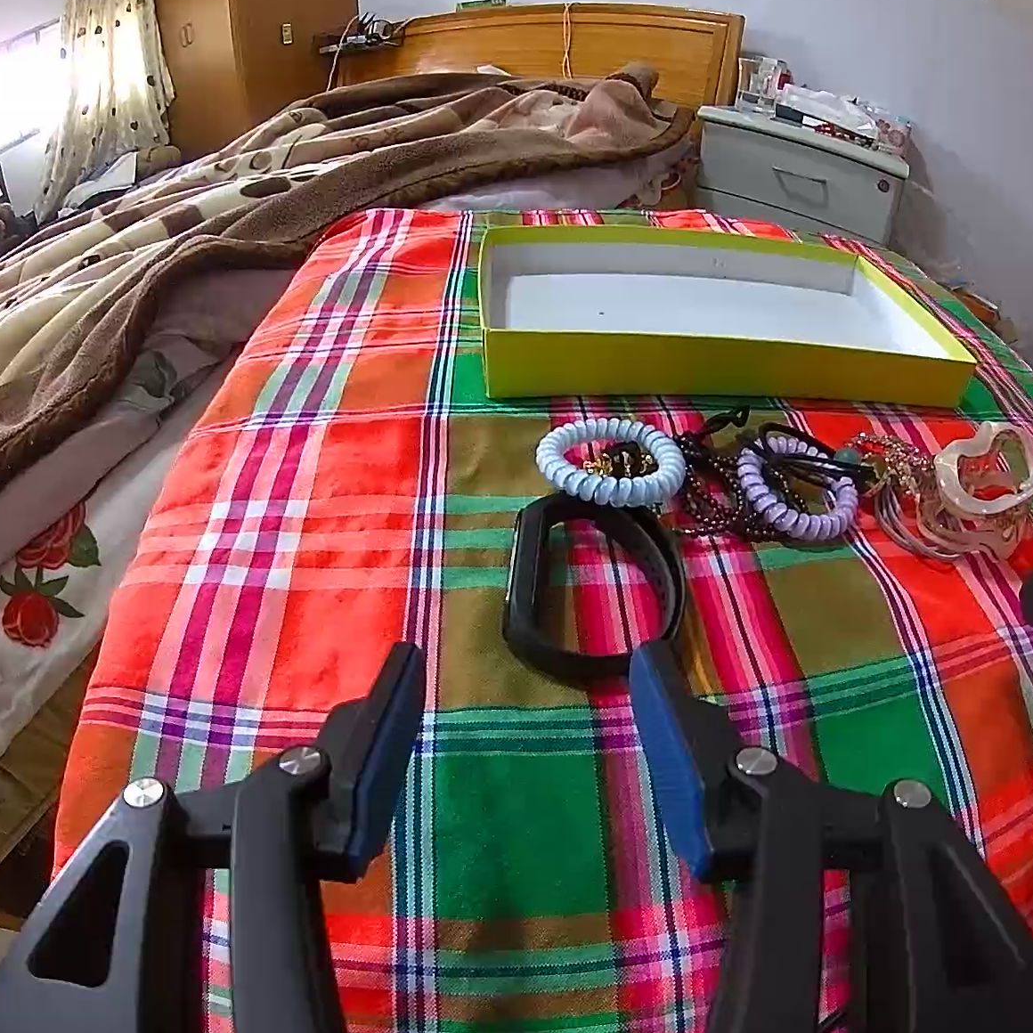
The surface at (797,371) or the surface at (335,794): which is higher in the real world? surface at (335,794)
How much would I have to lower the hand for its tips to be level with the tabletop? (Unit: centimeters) 2.1
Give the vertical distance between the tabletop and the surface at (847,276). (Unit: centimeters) 1.6
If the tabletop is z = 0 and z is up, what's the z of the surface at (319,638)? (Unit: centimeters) 0.0
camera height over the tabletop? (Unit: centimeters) 14.1
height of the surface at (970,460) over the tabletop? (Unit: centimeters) 2.7
